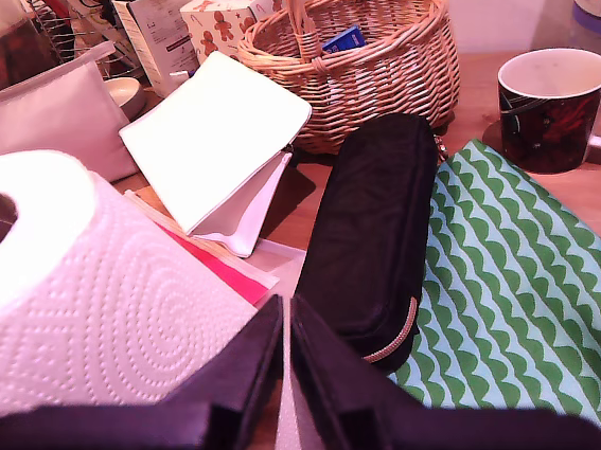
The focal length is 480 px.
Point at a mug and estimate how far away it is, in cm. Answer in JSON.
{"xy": [552, 106], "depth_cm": 36.7}
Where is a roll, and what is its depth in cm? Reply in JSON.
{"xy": [71, 290], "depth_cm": 13.8}
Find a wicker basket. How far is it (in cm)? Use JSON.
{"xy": [356, 58], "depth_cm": 41.0}
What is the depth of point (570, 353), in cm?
26.4
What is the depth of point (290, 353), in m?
0.116
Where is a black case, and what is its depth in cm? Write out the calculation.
Location: (378, 227)
Endpoints: (312, 232), (425, 247)
Apparent size = √((425 - 312)² + (247 - 232)²) = 114 px
Actual size ≈ 8.4 cm
Distance = focal length × actual size / apparent size = 480 × 8.4 / 114 = 35.4 cm
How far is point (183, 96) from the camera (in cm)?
52.6
